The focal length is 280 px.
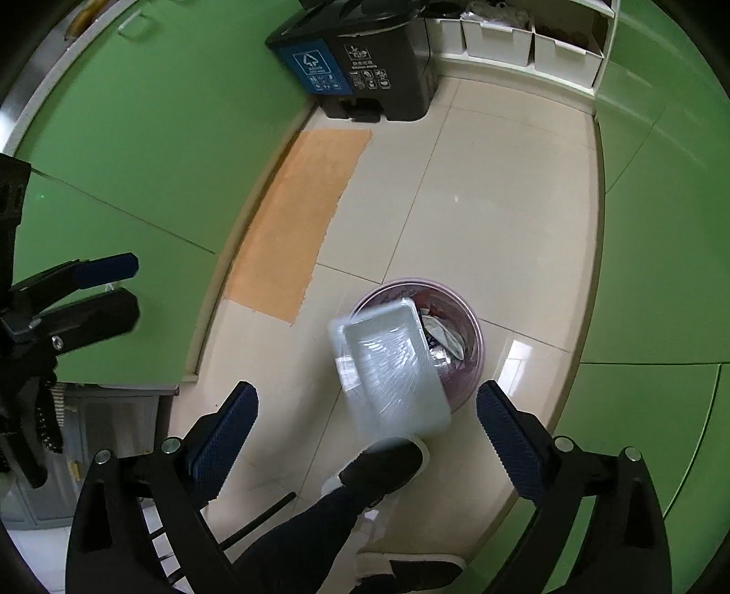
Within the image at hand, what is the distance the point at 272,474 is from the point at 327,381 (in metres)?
0.333

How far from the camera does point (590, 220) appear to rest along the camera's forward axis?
0.492 metres

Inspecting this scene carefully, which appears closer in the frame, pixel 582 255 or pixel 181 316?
pixel 582 255

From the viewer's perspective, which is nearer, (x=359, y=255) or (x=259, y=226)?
(x=359, y=255)

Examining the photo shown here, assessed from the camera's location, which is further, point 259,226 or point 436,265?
point 259,226

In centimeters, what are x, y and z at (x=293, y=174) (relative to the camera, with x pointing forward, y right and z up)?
(77.4, -22.8, 41.6)

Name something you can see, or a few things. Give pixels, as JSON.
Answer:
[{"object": "clear plastic tray", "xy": [393, 366]}]

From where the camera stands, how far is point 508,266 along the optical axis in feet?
1.798

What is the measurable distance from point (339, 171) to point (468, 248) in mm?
421

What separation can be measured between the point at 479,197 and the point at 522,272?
20.4 cm

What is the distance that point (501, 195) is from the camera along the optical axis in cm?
57.4

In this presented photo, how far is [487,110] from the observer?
616 mm

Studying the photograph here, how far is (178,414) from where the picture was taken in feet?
2.603

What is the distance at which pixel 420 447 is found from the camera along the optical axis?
1.734 ft

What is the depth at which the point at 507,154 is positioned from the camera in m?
0.581

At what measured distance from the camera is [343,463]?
1.939ft

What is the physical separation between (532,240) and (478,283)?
0.168m

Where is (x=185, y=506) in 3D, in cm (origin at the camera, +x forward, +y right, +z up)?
(4.3, -4.3, -4.7)
